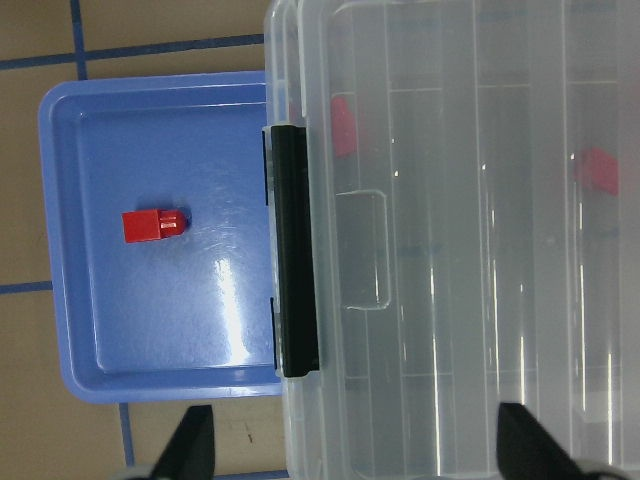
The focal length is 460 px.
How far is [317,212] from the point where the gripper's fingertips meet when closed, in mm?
190

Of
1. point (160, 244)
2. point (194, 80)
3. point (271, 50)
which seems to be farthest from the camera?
point (160, 244)

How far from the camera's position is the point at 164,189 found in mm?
495

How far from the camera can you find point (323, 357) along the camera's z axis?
0.34m

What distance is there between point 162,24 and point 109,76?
3.10 inches

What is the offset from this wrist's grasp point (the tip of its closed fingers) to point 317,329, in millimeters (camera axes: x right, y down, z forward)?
(-17, 7, 175)

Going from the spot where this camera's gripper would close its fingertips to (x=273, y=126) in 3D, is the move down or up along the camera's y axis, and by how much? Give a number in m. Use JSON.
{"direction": "up", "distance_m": 0.137}

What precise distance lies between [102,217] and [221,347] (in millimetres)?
190

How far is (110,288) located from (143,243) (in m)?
0.06

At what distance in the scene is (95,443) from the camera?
0.51 m

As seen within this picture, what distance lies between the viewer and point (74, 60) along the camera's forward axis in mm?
490

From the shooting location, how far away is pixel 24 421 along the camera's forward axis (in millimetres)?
514

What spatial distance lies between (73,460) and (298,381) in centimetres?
35.0

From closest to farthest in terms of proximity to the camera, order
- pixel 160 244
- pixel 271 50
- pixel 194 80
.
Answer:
pixel 271 50 < pixel 194 80 < pixel 160 244

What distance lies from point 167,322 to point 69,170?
190 millimetres

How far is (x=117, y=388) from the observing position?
48.6 centimetres

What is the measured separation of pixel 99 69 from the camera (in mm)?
490

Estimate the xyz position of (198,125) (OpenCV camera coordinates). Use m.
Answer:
(-0.133, -0.121, 0.490)

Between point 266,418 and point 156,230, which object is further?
point 266,418

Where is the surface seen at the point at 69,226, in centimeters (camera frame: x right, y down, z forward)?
(-26.6, -1.4, 48.3)

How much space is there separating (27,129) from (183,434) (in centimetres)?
49.4

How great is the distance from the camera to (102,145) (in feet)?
1.61

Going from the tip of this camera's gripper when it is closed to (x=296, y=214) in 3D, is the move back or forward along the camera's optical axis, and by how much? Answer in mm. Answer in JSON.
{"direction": "forward", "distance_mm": 166}

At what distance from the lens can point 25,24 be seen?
488mm

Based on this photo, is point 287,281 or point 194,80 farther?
point 194,80

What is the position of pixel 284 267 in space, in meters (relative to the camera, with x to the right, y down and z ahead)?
(-0.028, 0.020, 0.327)
